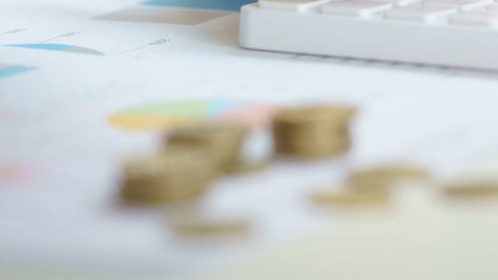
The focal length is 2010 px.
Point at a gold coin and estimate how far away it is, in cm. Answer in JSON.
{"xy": [165, 178], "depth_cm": 47.0}
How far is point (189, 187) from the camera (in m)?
0.472
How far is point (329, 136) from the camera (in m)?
0.504
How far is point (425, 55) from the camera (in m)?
0.592
